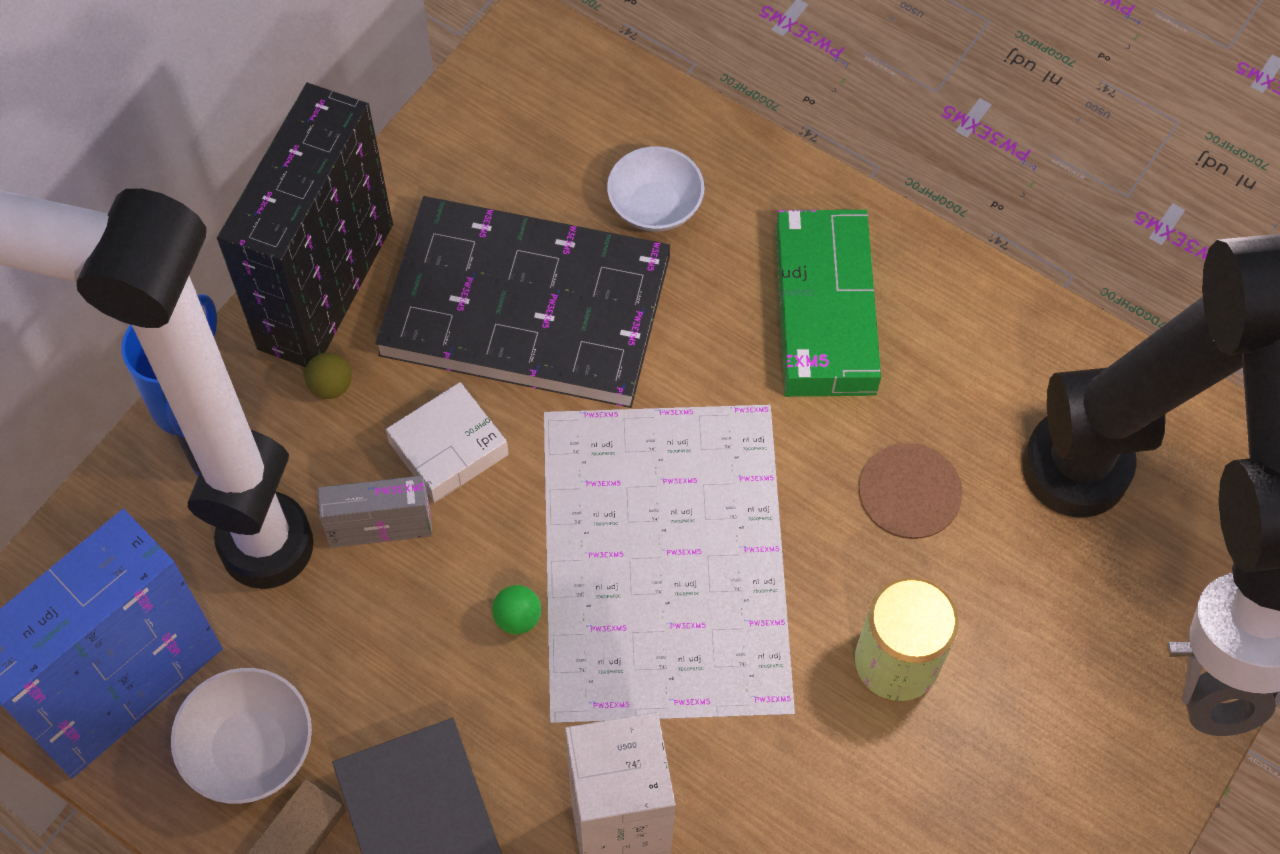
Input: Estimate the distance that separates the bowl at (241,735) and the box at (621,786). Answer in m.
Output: 0.41 meters
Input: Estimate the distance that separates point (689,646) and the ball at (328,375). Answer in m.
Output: 0.41 meters
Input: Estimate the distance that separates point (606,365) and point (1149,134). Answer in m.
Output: 1.54 meters
